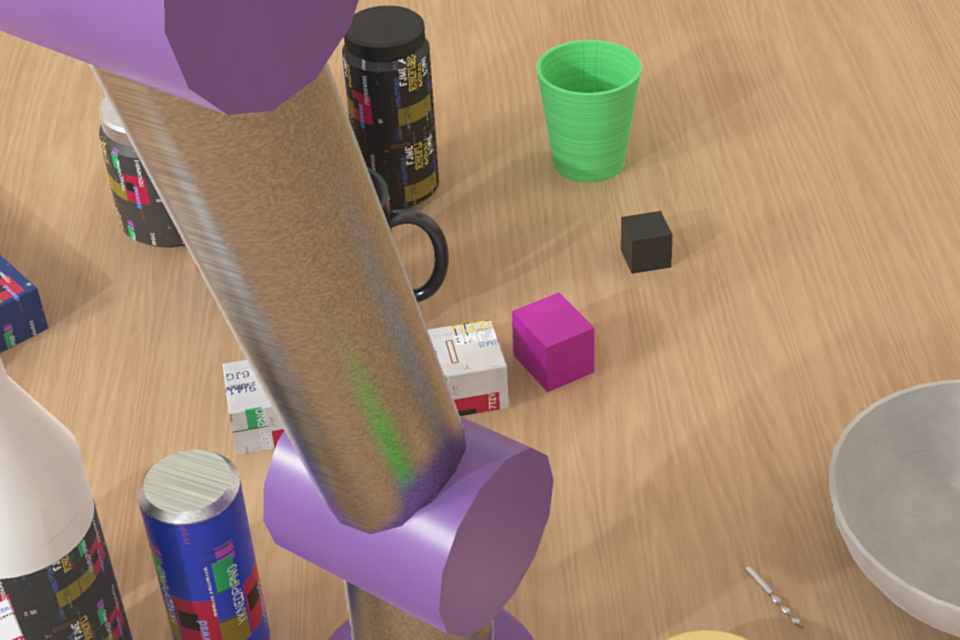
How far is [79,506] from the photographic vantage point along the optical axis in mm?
782

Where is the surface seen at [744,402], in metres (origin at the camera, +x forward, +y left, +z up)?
(1.062, -0.172, -0.054)

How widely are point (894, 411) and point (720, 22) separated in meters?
0.56

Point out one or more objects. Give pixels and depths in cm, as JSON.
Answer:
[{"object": "block", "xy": [646, 242], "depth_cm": 115.4}]

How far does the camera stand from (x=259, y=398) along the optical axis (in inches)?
40.50

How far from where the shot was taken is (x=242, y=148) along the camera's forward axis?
1.745 ft

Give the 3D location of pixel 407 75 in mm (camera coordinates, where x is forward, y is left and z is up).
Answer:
(1165, 52, 175)

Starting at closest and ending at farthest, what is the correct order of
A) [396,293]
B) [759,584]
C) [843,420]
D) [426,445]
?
1. [396,293]
2. [426,445]
3. [759,584]
4. [843,420]

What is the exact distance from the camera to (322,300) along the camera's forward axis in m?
0.60

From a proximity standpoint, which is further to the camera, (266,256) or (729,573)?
(729,573)

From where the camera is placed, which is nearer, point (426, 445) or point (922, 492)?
point (426, 445)

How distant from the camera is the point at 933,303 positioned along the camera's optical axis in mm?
1130

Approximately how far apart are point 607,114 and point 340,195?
26.06 inches

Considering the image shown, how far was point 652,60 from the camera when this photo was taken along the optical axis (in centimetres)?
139.3

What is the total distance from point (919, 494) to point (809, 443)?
81mm

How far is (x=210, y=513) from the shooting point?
82.5 centimetres

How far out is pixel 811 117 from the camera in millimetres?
1315

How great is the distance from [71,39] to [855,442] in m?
0.60
